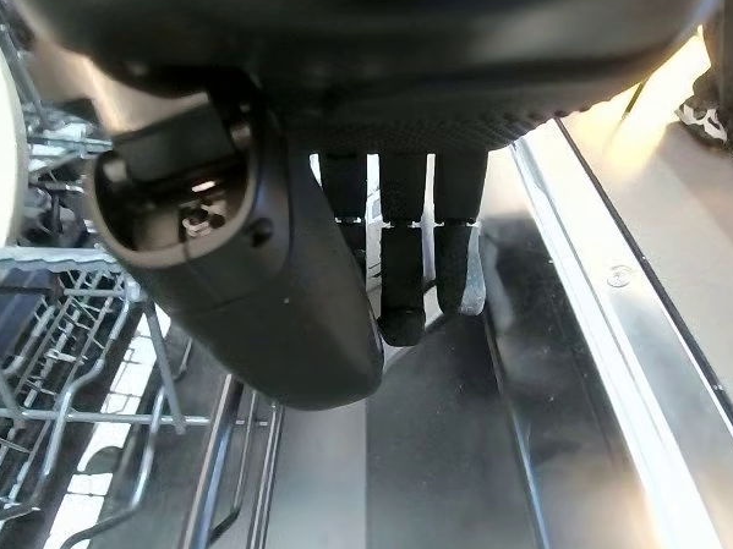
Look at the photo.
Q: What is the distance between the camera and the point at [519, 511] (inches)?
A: 3.5 inches or so.
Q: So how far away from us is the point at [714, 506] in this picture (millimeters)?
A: It's about 81 millimeters away.
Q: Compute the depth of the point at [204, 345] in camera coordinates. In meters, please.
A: The camera is 0.062 meters from the point at [204, 345].
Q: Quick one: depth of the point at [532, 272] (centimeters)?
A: Roughly 14.7 centimeters from the viewpoint.
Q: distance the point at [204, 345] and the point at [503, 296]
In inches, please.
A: Just about 4.8 inches.
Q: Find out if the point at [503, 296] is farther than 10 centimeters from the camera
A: Yes
